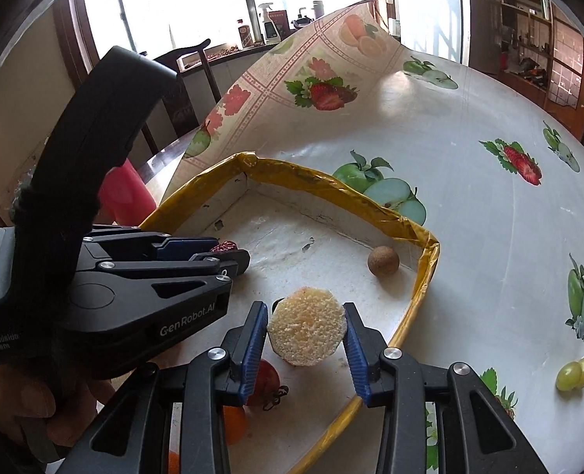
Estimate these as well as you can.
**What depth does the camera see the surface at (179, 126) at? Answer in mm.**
~926 mm

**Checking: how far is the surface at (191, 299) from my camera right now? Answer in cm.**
~8.0 cm

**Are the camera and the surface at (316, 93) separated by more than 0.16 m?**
yes

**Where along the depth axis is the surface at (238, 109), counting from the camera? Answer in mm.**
~265 mm

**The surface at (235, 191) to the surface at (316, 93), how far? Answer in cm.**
~17.5 cm

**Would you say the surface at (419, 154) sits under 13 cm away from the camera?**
no

